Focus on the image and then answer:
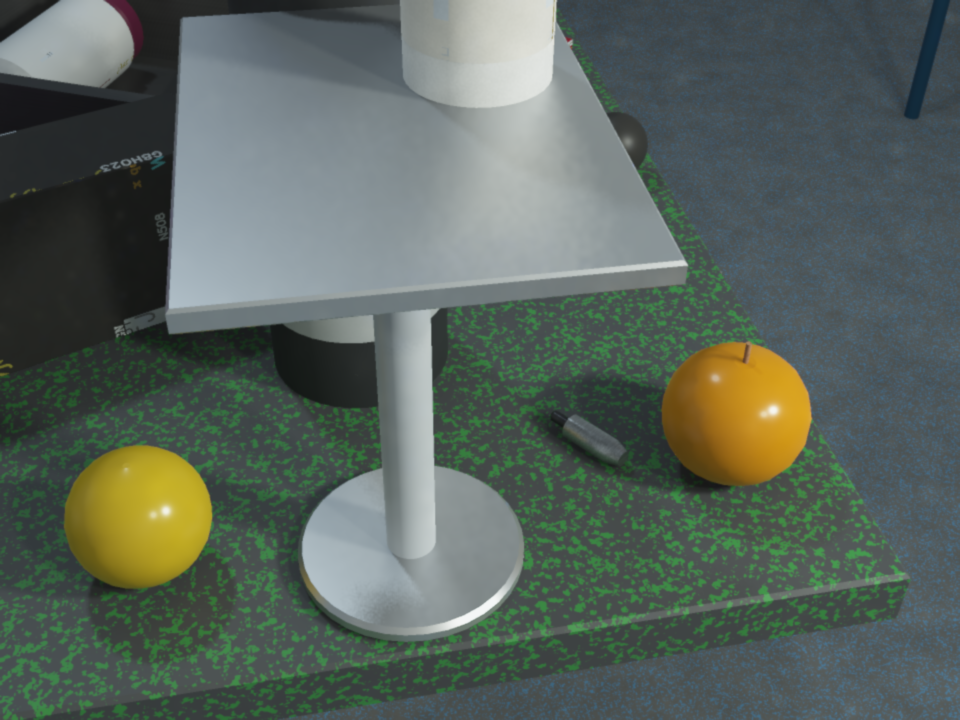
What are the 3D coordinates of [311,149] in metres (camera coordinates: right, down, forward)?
(-0.050, -0.063, 0.355)

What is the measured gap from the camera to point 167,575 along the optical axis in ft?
1.516

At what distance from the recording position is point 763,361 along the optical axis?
506 millimetres

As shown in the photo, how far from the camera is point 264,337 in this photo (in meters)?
0.610

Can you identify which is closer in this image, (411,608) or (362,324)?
(411,608)

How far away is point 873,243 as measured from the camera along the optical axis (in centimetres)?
192.3

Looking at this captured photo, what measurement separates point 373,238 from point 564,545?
22.4 centimetres

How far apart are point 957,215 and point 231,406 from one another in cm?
171.6

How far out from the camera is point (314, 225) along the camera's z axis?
1.059 ft

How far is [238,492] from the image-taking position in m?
0.524

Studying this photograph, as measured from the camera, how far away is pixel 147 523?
1.469 feet

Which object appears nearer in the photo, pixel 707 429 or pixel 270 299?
pixel 270 299

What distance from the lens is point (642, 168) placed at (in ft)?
2.448

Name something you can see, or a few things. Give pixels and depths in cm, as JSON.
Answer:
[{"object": "jar", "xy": [75, 43], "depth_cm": 75.6}]

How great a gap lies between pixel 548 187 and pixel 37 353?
34.7cm

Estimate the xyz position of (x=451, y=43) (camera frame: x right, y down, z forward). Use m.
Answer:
(-0.009, -0.097, 0.364)

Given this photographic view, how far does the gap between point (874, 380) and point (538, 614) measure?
1.297 m

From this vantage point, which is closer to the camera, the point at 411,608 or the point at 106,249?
the point at 411,608
